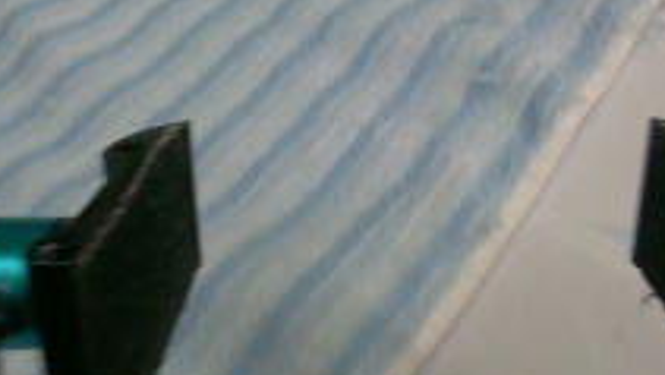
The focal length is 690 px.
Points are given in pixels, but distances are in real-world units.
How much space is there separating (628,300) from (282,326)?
0.273 feet

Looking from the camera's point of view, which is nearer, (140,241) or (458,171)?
(140,241)

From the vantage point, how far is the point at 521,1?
229 mm

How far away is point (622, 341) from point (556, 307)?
1.6 centimetres

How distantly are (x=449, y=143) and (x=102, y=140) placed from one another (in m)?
0.103

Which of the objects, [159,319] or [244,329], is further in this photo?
[244,329]

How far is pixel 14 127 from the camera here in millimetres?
212

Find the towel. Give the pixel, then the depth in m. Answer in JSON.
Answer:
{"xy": [263, 33], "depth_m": 0.229}

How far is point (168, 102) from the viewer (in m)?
0.214

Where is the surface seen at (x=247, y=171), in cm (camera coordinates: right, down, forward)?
(-2.4, -0.5, 19.6)

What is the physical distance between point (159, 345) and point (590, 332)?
0.108 meters

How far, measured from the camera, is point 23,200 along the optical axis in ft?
0.639

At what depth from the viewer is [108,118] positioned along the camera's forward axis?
0.693 ft

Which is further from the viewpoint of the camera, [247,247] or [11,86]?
[11,86]

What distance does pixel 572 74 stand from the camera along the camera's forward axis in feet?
0.681

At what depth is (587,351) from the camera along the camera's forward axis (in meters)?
0.158

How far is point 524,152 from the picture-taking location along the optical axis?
19.2 cm

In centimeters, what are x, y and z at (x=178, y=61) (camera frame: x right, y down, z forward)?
(-5.1, -4.2, 22.4)
